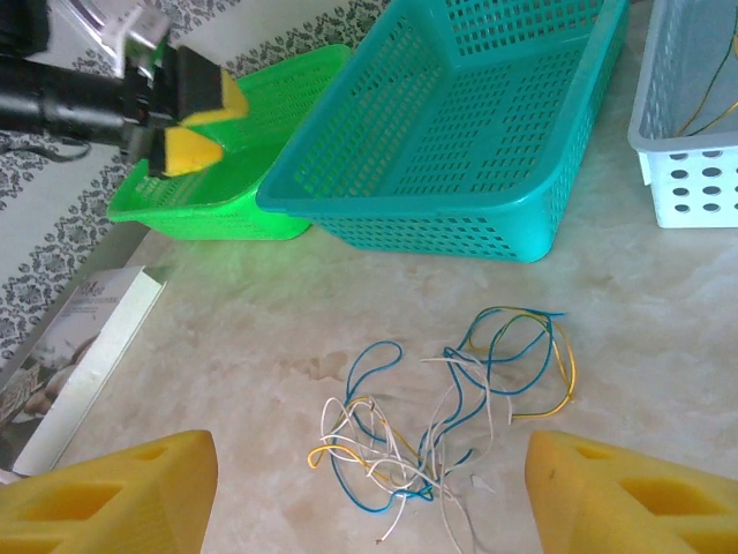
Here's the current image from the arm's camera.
(1) Does the ray from the fingers go within 0.04 meters of the teal basket at [444, 144]?
Solution: Nope
(2) In gripper-forward terms, how far away is the teal basket at [444, 144] from the tips? (in meters) No need to be exact.
Solution: Approximately 0.42 meters
(3) Looking at the image, how far left or right of the fingertips is the green basket at [209, 204]? (in meters) No need to be exact.
Solution: Left by 0.16 meters
